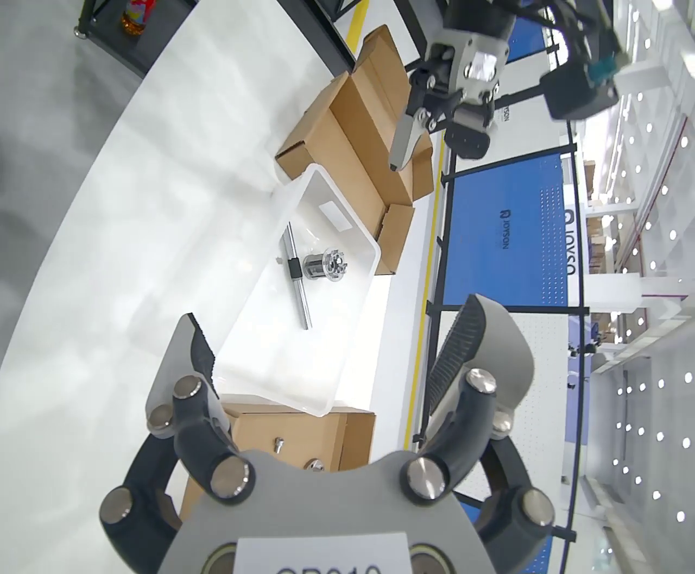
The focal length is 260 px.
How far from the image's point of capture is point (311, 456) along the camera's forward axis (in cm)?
44.6

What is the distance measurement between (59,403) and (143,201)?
0.669ft

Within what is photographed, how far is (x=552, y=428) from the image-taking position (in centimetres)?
143.8

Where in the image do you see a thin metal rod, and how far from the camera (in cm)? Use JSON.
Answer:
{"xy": [296, 281], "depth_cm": 42.5}

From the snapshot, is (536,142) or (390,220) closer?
(390,220)

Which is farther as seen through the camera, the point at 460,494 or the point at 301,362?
the point at 460,494

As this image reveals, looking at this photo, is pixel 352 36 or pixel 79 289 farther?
pixel 352 36

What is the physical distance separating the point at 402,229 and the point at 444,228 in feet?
5.905

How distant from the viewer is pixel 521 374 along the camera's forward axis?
0.078 metres

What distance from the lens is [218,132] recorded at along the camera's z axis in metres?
0.327

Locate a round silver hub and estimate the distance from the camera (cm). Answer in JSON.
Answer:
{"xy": [325, 265], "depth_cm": 42.1}

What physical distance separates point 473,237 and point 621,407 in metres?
3.841

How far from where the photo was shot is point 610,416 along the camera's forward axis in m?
3.398

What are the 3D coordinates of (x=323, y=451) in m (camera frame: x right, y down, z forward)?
(-0.034, 0.303, 0.469)

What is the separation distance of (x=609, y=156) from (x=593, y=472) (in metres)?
4.409

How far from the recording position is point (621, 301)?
8.821 feet

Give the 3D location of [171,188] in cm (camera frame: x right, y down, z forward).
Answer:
(-19.3, -10.8, 28.7)

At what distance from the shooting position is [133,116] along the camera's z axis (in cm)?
25.4

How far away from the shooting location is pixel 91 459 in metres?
0.229
